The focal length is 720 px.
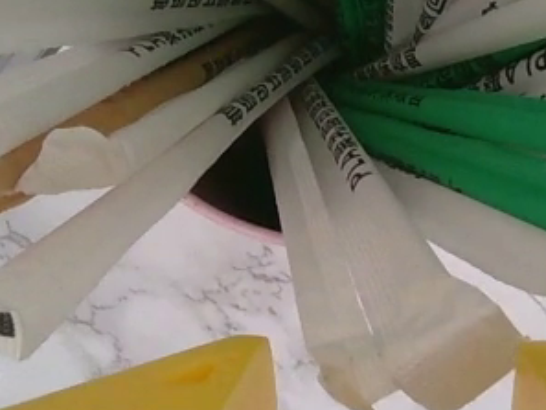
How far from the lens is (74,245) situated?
10.7 cm

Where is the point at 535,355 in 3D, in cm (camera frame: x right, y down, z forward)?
(3.1, 1.8, 8.3)

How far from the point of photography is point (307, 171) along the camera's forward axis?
0.13 metres

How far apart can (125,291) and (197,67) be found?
6.83 inches

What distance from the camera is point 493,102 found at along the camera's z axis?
118mm

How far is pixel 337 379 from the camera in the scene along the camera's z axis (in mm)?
99

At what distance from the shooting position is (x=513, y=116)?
110 millimetres

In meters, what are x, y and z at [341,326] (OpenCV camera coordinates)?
(0.009, 0.016, 0.098)

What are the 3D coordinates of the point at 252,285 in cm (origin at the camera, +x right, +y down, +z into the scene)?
(-0.7, 3.2, 29.8)

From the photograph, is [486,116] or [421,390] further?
[486,116]

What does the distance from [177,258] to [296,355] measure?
6.2 centimetres

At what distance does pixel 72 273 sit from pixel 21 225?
0.720 feet

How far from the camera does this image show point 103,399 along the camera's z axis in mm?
78

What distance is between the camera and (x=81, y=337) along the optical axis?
307 mm

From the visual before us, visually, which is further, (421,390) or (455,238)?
(455,238)

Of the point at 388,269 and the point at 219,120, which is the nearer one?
the point at 388,269

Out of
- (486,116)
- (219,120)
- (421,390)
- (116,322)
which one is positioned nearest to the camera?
(421,390)

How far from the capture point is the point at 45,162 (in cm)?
11.1

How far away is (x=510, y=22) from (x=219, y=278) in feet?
0.64

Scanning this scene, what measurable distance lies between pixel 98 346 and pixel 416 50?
0.20 metres

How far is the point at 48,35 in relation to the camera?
117mm

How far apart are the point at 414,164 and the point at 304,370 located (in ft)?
0.59

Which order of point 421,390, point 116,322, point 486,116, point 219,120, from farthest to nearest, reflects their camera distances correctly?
point 116,322, point 219,120, point 486,116, point 421,390
